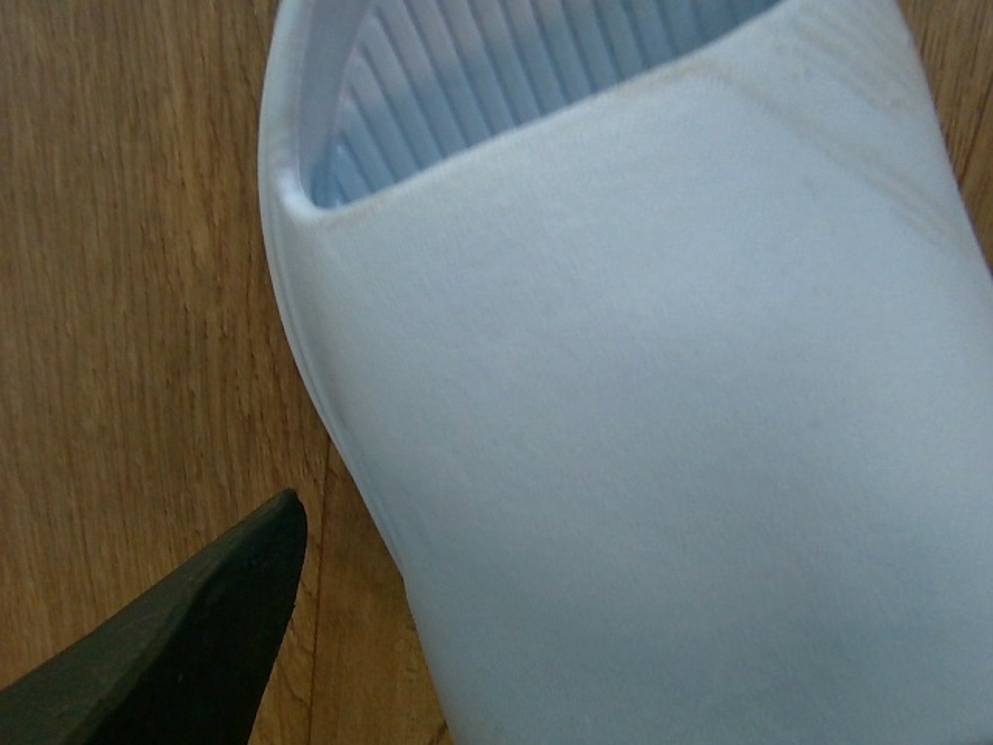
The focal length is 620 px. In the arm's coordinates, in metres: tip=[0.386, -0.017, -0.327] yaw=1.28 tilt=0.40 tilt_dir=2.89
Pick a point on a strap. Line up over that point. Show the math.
Strap: at (652, 436)
Spot straight below the gripper: (549, 511)
Error right in the image ≈ 0.007 m
Error up in the image ≈ 0.021 m
Image right, in the arm's axes = (cos(yaw), sin(yaw)) = (cos(1.28), sin(1.28)) = (0.287, 0.958)
Image up, in the arm's axes = (-sin(yaw), cos(yaw)) = (-0.958, 0.287)
Move = error right · image right + error up · image up = 0.007 · (0.287, 0.958) + 0.021 · (-0.958, 0.287) = (-0.018, 0.013) m
Goal = tip + move = (0.386, -0.017) + (-0.018, 0.013) = (0.368, -0.004) m
Distance to move = √((-0.018)² + 0.013²) = 0.022 m
Lined up before moving (within 0.02 m)? 0.022 ≥ 0.02, so no
